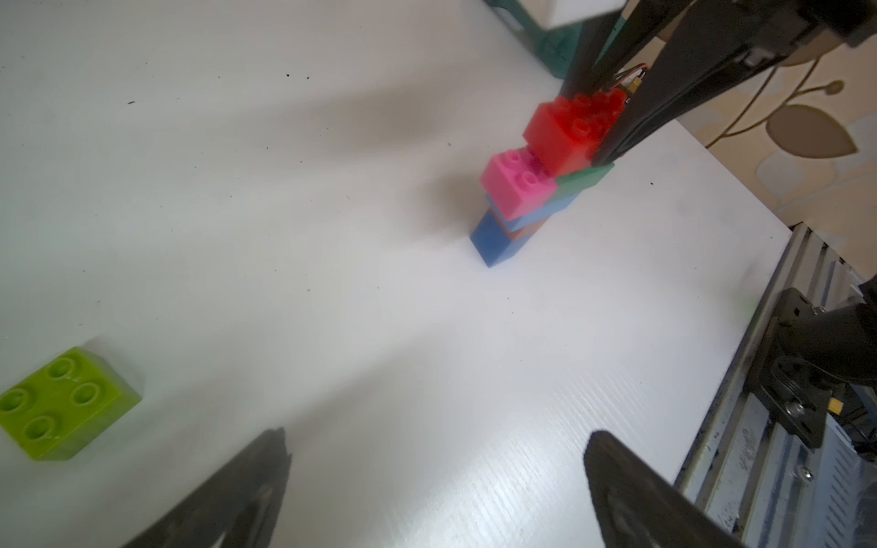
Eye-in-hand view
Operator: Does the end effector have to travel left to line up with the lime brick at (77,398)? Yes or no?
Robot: yes
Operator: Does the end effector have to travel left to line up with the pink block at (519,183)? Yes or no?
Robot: no
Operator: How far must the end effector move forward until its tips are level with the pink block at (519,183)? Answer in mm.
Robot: I'd say 116 millimetres.
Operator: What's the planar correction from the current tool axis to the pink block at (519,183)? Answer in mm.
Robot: Go 47 millimetres to the right and 51 millimetres up.
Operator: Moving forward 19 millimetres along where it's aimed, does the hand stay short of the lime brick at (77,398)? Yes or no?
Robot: yes
